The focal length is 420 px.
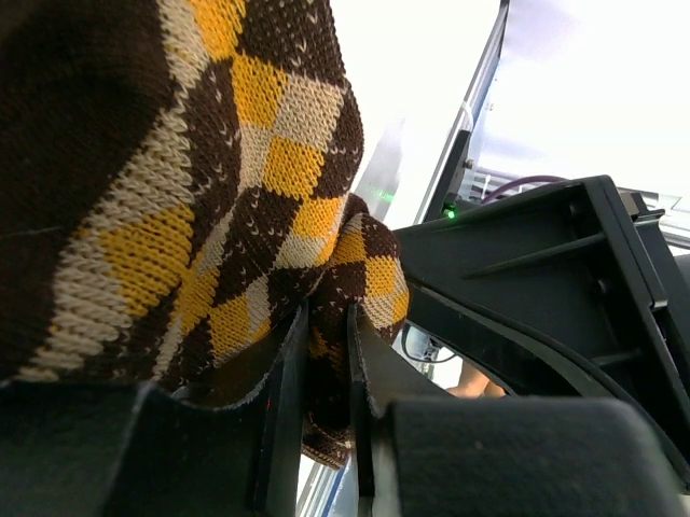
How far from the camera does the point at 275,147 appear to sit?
8.7 centimetres

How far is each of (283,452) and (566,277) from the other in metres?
0.120

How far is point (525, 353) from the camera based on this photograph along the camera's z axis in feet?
0.645

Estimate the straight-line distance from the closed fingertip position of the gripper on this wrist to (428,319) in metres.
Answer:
0.075

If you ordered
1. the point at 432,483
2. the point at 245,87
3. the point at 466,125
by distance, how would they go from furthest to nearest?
the point at 466,125 → the point at 245,87 → the point at 432,483

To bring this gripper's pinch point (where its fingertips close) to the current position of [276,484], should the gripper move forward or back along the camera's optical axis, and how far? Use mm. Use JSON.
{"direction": "back", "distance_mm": 72}

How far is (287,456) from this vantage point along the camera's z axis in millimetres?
89

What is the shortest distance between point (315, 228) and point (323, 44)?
46 mm

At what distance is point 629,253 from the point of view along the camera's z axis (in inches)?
5.44

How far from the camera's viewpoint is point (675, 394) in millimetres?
121

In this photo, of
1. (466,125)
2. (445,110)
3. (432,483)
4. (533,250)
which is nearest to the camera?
(432,483)

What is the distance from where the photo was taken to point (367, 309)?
5.65 inches

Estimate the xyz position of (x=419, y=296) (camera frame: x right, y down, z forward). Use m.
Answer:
(0.038, 0.018, 0.209)

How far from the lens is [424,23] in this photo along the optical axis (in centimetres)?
19.8

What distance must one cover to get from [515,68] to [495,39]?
0.119 metres

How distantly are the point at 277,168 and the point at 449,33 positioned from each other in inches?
8.48

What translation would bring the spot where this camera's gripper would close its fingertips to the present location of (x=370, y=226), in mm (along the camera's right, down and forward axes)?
(16, -30, 3)

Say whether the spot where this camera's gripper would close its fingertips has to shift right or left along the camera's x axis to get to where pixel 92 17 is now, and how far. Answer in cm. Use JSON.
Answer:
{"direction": "left", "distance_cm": 2.5}

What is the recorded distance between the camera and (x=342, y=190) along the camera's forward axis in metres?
0.108

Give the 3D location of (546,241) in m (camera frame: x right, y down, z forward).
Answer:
(0.076, -0.007, 0.157)

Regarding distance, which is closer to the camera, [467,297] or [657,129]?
[467,297]

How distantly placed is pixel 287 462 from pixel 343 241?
0.076 meters

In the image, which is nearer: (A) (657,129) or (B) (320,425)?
(B) (320,425)

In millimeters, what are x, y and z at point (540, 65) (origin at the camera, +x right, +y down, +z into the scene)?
(251, -250, 531)

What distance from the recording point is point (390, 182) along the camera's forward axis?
22.9 cm

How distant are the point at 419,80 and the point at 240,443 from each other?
21.2 cm

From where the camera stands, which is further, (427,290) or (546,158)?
(546,158)
